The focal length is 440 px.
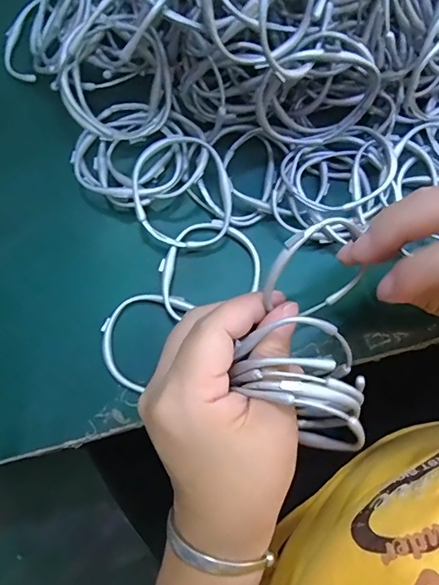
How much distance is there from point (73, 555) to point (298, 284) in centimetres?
89.0

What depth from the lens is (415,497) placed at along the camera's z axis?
0.665 ft

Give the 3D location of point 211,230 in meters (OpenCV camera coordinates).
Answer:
(-0.005, -0.040, 0.281)

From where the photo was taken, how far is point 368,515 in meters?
0.207

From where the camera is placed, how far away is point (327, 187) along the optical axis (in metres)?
0.283

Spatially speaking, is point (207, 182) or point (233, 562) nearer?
point (233, 562)

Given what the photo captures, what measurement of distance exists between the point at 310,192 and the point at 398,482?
0.587ft

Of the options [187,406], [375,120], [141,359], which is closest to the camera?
[187,406]

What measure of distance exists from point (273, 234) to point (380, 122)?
103 mm

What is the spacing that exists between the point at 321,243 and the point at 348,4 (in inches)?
5.06

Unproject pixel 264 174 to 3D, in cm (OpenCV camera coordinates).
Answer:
(3.0, -7.8, 29.4)

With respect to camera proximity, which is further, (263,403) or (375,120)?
(375,120)

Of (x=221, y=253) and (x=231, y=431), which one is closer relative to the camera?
(x=231, y=431)

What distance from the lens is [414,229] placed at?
184mm

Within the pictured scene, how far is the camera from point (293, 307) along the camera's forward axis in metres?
0.205

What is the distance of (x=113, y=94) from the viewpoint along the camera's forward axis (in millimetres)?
301

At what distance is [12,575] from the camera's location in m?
0.855

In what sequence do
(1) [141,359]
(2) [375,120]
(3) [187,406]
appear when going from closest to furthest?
(3) [187,406] < (1) [141,359] < (2) [375,120]

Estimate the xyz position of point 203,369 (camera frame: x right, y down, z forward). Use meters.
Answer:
(-0.006, 0.032, 0.180)

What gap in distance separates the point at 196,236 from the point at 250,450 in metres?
0.144

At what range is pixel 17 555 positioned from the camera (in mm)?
866

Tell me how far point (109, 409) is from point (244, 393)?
3.75 inches

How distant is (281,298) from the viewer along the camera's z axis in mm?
209
